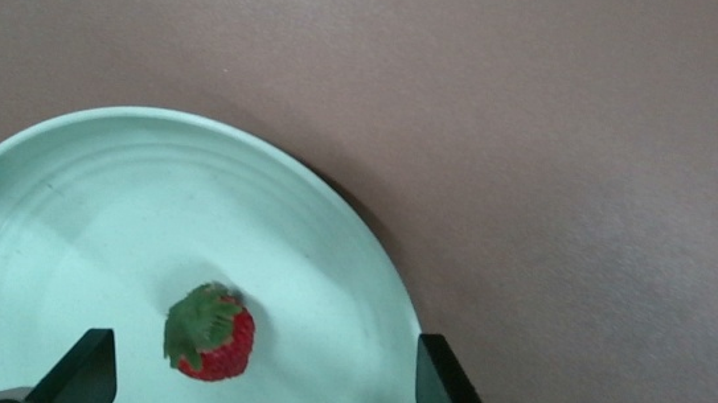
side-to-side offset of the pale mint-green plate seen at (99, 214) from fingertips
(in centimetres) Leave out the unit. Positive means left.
6.7
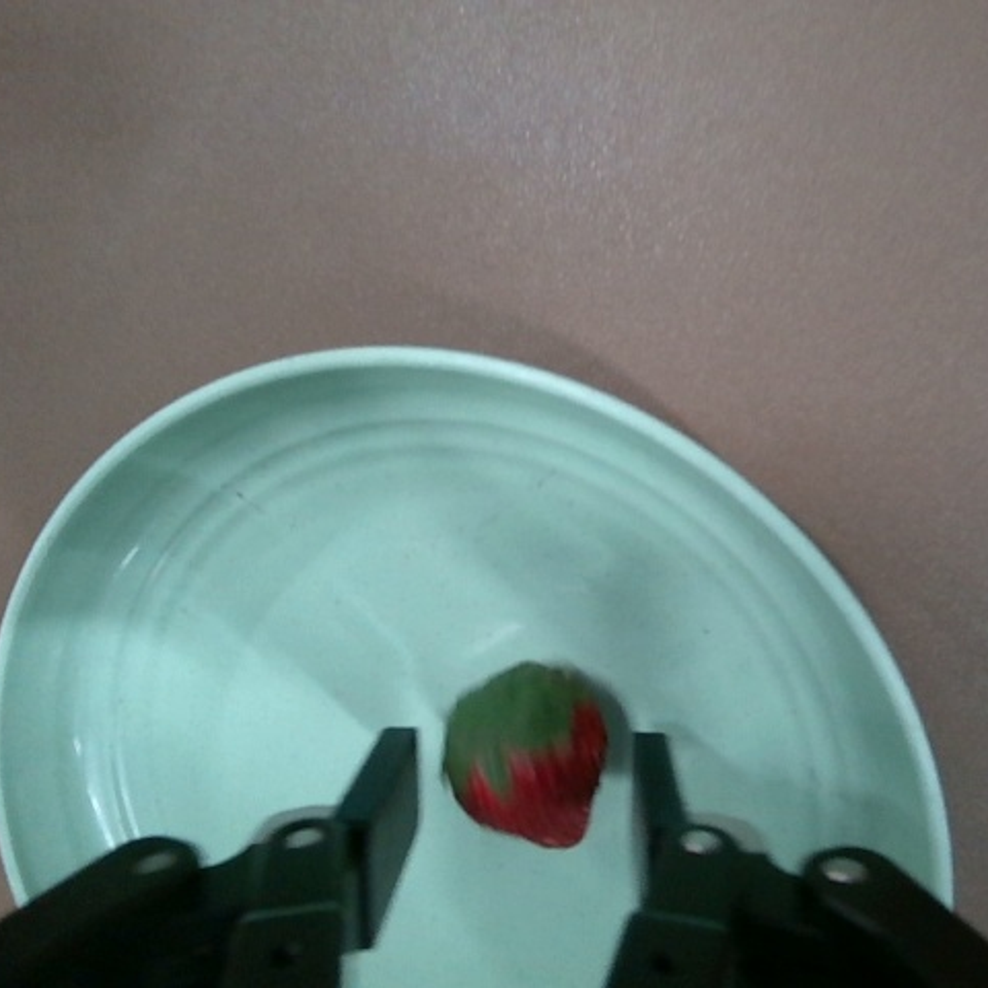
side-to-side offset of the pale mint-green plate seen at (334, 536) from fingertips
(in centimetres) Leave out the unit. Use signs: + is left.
4.1
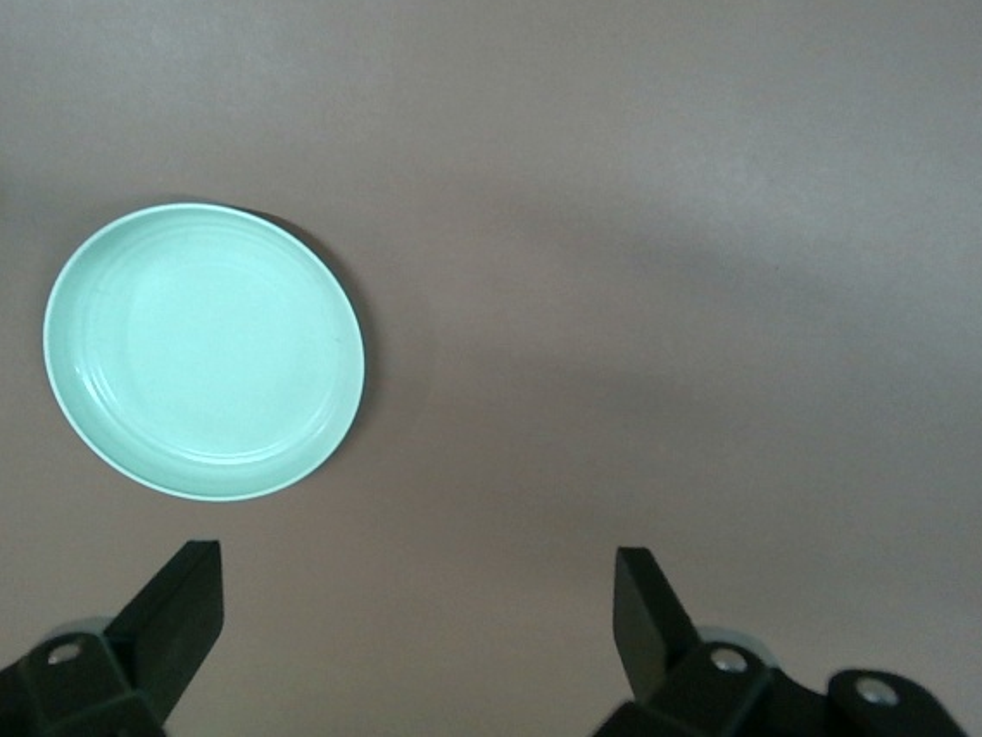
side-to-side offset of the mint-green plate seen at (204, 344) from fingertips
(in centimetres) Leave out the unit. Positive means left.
16.0
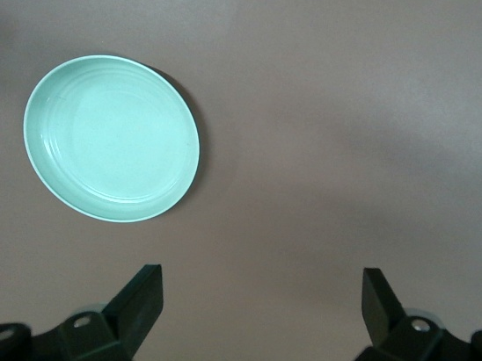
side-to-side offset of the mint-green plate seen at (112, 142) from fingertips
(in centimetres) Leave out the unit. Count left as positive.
20.0
